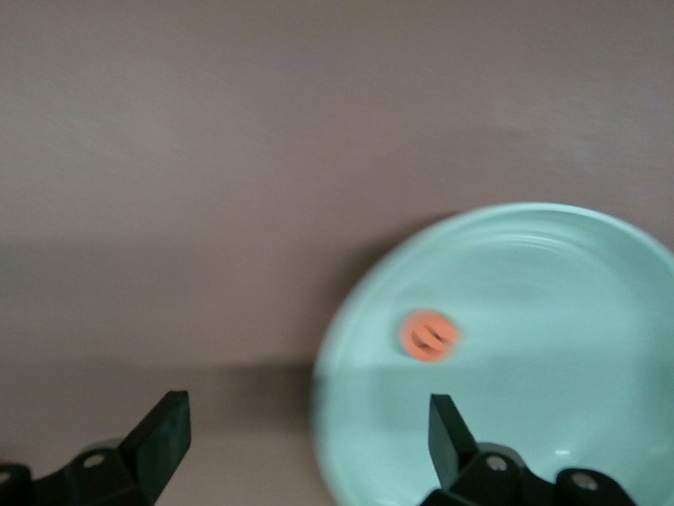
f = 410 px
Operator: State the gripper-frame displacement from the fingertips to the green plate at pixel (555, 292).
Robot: 12.2 cm right, then 3.5 cm up, then 4.8 cm forward
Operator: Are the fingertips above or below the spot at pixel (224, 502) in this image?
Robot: above
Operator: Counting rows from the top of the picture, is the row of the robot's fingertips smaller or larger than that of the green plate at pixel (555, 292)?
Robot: larger
